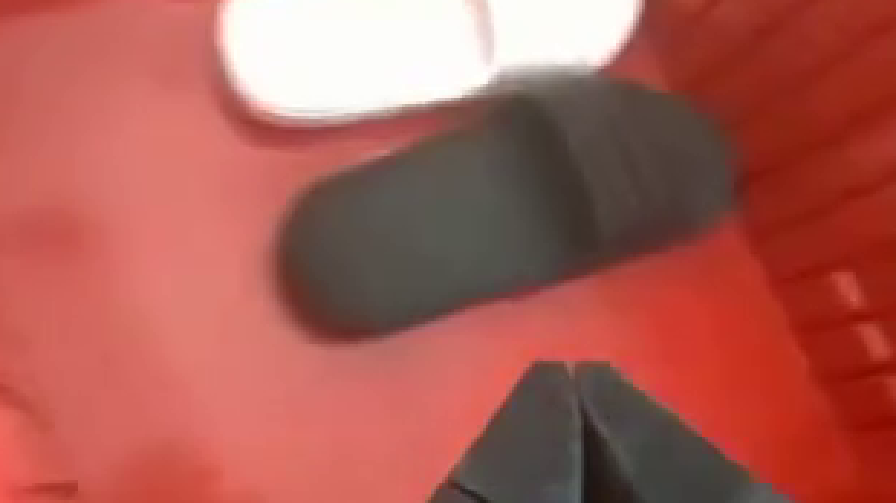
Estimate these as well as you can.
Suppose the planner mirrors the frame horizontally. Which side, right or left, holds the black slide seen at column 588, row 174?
left
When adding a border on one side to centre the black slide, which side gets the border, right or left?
right
